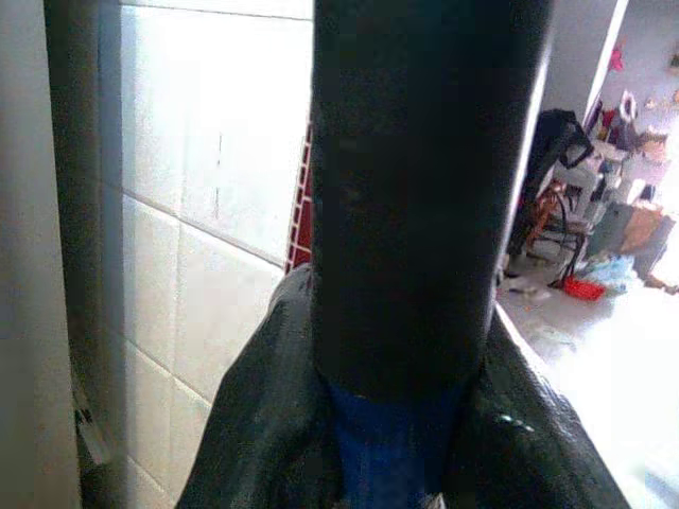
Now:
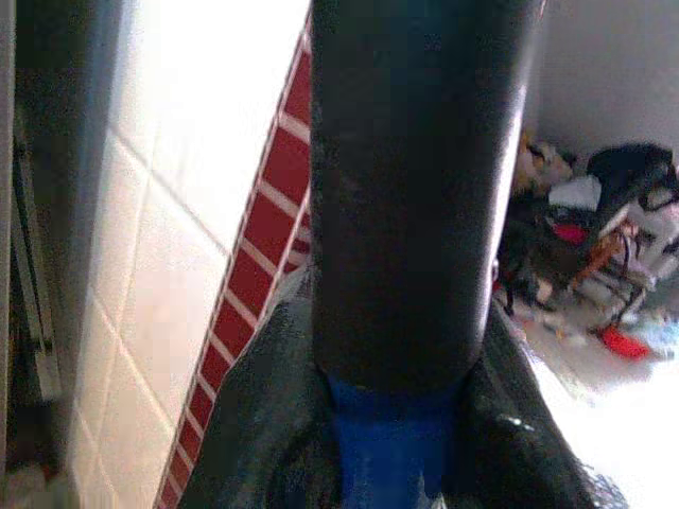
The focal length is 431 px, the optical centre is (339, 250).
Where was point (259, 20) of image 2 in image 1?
[271, 78]
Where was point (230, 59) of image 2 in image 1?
[250, 112]
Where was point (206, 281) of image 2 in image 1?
[260, 291]
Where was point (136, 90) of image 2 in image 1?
[152, 155]
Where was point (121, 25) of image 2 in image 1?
[125, 106]
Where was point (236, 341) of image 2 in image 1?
hidden
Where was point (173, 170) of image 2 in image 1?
[207, 210]
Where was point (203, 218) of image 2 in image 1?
[246, 241]
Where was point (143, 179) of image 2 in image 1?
[175, 227]
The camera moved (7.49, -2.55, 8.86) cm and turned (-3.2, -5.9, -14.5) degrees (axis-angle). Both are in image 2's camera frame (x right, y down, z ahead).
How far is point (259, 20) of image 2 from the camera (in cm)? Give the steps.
Same point in image 1: (271, 78)
Lens distortion: small
Without the rotation = (271, 78) rotated by (3.2, 5.9, 14.5) degrees = (363, 44)
Shift in x = 363 - 259 = 104 px
Pixels from centre = 363 - 339 = 24 px
Depth = (focal length * move right - pixels from centre * move ahead) / shift = (431 * 7.49 - 24 * 8.86) / 104 = (3228.19 - 212.64) / 104 = 3015.55 / 104 = 29.0 cm
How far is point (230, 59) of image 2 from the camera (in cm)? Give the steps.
Same point in image 1: (250, 112)
Lens distortion: small
Without the rotation = (250, 112) rotated by (3.2, 5.9, 14.5) degrees = (334, 74)
Shift in x = 334 - 230 = 104 px
Pixels from centre = 334 - 339 = -5 px
Depth = (focal length * move right - pixels from centre * move ahead) / shift = (431 * 7.49 - (-5) * 8.86) / 104 = (3228.19 - (-44.3)) / 104 = 3272.49 / 104 = 31.5 cm
